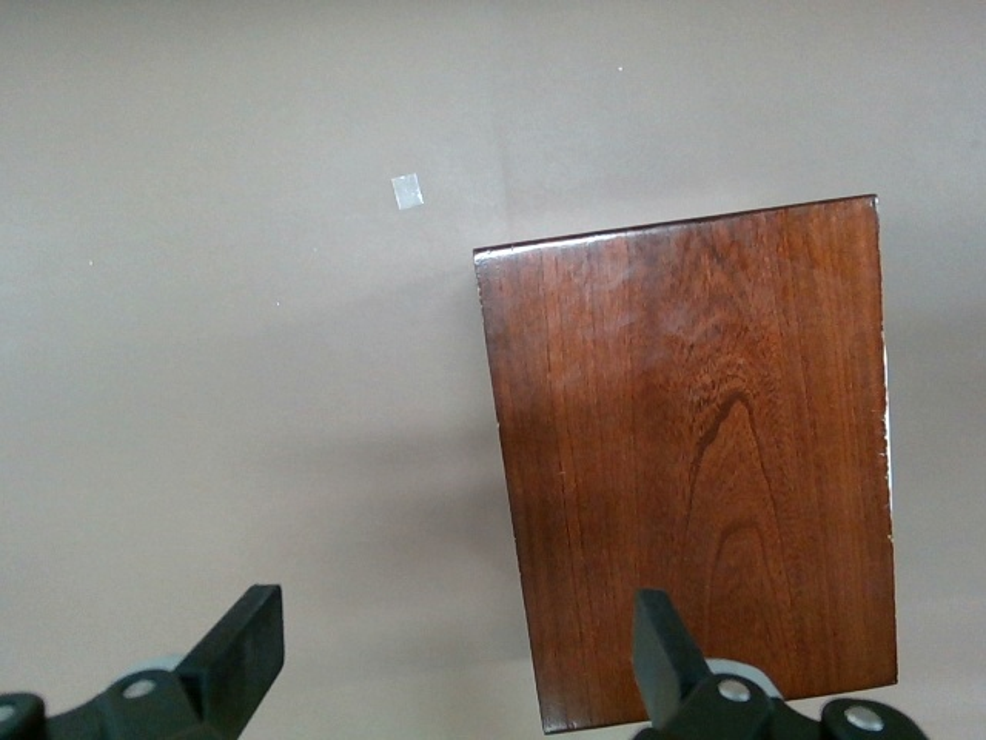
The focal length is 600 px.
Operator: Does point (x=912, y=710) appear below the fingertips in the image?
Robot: Yes.
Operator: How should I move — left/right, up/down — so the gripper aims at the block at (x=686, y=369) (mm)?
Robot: Jog 131 millimeters right and 48 millimeters up.
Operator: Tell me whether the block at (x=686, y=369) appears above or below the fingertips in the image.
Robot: The block at (x=686, y=369) appears above the fingertips in the image.
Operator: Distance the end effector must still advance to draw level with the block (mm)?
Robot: Approx. 225 millimeters.
